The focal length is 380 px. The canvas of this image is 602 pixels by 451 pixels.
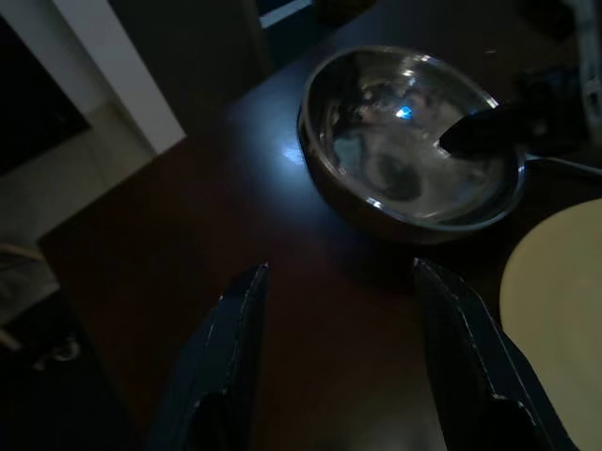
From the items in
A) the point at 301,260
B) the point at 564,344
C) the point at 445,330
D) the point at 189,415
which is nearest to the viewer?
the point at 189,415

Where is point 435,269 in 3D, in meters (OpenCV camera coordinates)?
(0.034, 0.011, 0.100)

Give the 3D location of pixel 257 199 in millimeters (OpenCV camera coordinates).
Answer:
(-44, -25, 370)

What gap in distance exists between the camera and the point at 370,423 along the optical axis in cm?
22.5

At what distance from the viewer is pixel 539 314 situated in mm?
250

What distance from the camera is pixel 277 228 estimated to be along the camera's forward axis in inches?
13.32

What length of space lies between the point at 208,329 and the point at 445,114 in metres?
0.308

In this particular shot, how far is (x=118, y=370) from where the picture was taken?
28.7 cm

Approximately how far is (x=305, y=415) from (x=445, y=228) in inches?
5.57

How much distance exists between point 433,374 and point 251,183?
320 mm

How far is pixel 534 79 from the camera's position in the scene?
0.244 metres

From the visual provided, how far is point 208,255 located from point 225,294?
25.7 cm

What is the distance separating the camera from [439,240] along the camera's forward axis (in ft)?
0.796

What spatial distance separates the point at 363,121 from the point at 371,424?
0.225 m

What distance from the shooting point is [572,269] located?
263mm

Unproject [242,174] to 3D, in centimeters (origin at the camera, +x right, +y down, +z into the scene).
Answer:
(-6.4, -5.3, 40.2)

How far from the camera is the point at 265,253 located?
32.2 cm

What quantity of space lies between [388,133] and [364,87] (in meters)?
0.043

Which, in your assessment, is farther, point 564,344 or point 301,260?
point 301,260

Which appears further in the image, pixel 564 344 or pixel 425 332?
pixel 564 344

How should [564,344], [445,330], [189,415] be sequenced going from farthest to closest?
1. [564,344]
2. [445,330]
3. [189,415]

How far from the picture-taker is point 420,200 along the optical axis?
0.987 ft

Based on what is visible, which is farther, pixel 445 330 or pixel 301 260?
pixel 301 260
